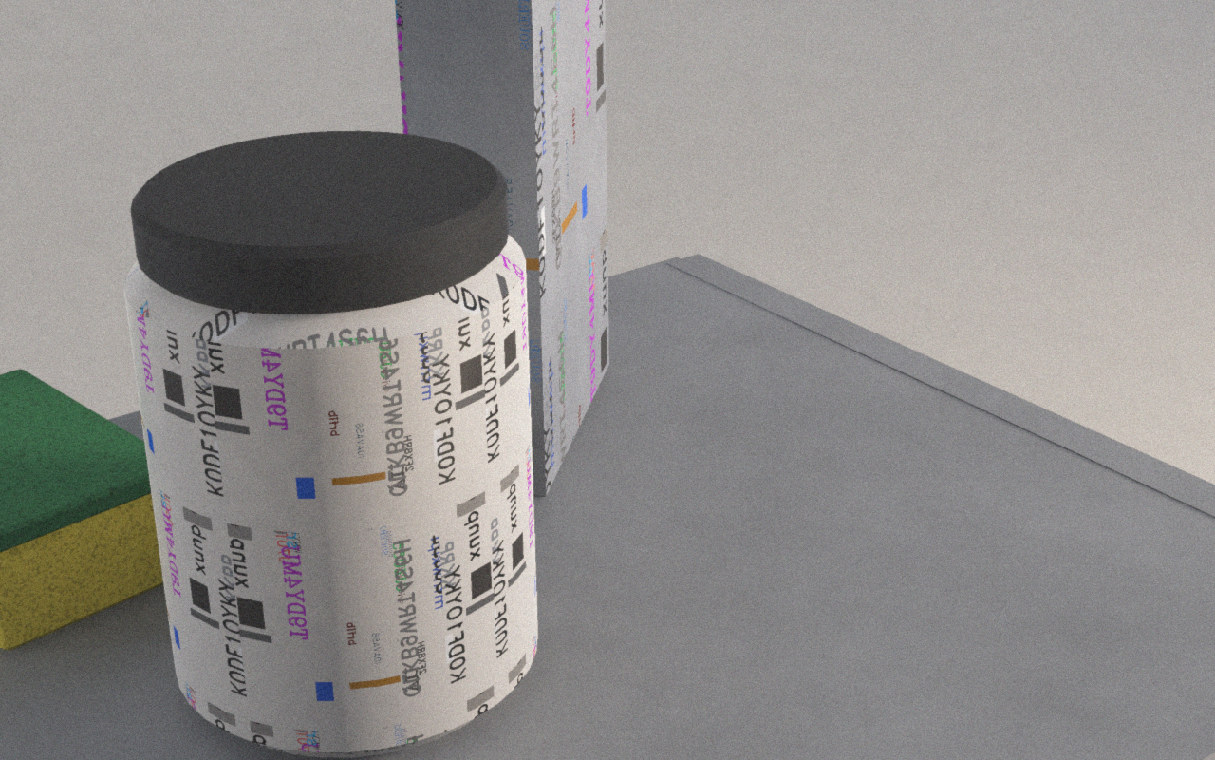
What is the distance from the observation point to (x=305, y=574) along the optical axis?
1.269 ft

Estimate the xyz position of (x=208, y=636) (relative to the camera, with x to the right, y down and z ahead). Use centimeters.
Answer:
(-9.0, 5.8, 40.5)

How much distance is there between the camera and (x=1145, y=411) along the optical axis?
125.5 cm

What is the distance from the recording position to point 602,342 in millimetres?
594

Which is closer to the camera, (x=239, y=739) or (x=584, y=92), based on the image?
(x=239, y=739)

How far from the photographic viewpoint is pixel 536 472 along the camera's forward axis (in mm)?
523

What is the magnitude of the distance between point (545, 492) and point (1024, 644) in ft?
0.481

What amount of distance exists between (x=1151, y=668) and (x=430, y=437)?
0.631ft

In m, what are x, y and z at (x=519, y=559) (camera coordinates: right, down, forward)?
(-0.021, 0.042, 0.419)

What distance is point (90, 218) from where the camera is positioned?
1.642m

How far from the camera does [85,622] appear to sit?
46.8 centimetres

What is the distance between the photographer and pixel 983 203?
1.650 metres

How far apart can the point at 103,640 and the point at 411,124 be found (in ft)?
0.517

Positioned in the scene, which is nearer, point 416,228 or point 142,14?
point 416,228

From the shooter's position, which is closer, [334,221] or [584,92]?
[334,221]

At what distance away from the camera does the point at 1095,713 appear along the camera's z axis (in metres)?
0.427

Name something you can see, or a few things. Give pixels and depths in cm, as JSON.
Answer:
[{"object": "jar", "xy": [337, 436], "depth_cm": 37.3}]

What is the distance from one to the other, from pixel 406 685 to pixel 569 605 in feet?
0.258
